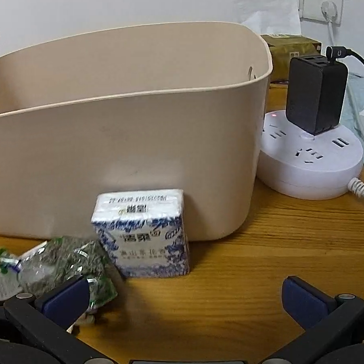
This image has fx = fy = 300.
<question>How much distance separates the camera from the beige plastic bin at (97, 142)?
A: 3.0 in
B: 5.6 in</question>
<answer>B</answer>
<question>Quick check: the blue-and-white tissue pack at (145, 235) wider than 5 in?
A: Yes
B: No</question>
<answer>B</answer>
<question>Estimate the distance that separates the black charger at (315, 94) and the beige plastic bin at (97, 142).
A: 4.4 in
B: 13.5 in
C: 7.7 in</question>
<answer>C</answer>
